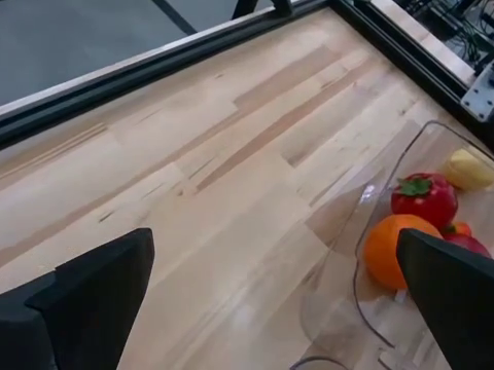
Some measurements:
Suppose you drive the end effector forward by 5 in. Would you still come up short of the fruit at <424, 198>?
Yes.
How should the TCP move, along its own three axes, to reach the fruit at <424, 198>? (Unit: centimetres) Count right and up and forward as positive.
[17.8, -7.8, 23.7]
